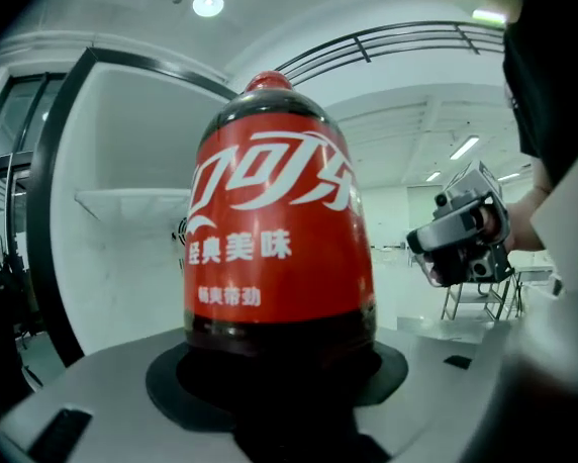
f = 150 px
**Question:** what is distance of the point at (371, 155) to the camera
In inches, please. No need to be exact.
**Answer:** Around 112 inches.

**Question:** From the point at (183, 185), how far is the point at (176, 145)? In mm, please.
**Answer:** Just about 124 millimetres.

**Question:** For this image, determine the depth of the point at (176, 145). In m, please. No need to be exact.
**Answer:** Maybe 0.17 metres.

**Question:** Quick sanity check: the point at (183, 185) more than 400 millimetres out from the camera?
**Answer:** No

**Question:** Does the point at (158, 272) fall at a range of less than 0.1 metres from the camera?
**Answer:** No

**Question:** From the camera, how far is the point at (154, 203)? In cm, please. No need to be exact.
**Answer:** That's 23 centimetres.

